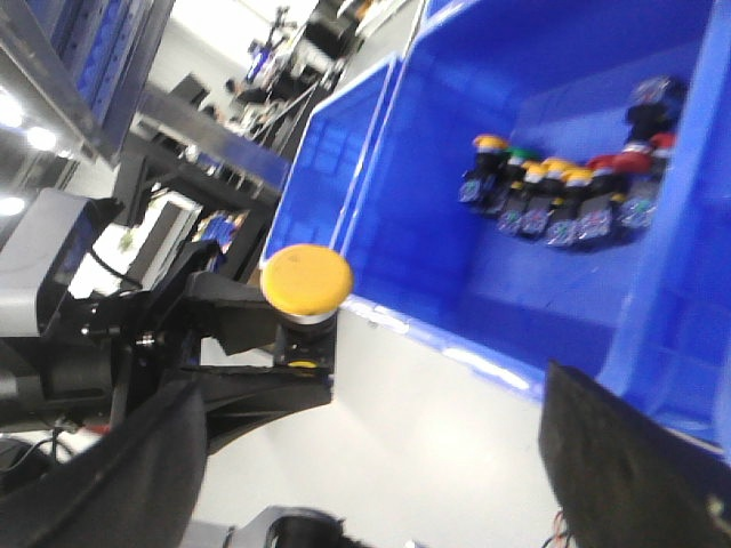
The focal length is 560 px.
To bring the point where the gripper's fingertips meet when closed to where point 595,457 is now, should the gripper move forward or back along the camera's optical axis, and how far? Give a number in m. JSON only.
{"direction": "back", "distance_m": 0.024}

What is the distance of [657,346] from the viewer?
24.7 cm

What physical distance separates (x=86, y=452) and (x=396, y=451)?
1.830 metres

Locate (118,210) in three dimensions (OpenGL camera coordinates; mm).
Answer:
(-126, 26, -292)

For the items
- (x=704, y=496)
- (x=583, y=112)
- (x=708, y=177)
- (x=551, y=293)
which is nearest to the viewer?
(x=704, y=496)

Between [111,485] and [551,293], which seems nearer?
[111,485]

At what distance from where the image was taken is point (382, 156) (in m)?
0.640

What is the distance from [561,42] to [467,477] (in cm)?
115.5

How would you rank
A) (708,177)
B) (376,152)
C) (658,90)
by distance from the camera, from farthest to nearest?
(376,152), (658,90), (708,177)

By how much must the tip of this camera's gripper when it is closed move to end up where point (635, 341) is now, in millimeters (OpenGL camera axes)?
(115, -3, -129)

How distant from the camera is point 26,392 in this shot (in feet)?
0.865

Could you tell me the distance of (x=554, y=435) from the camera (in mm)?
109

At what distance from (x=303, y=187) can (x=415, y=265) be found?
0.495 m

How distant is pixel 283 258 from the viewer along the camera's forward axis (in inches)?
9.54

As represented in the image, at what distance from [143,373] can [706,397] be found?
26.0cm

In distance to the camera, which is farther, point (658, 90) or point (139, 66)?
point (139, 66)

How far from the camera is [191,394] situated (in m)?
0.106

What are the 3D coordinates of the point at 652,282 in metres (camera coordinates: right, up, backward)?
(0.127, -0.009, -0.248)

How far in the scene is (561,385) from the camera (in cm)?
10.6

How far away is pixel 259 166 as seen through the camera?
1.104 meters

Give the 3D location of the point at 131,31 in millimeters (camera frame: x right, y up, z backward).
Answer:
(-384, 382, -945)

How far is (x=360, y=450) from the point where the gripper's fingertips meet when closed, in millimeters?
2050

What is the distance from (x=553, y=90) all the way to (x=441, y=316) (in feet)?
0.949

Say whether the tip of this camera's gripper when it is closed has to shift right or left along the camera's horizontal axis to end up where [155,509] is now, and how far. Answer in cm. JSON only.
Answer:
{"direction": "left", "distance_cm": 3.6}

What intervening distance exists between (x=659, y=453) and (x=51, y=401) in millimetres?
267

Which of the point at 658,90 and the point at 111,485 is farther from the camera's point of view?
the point at 658,90

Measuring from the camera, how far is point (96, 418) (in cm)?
27.5
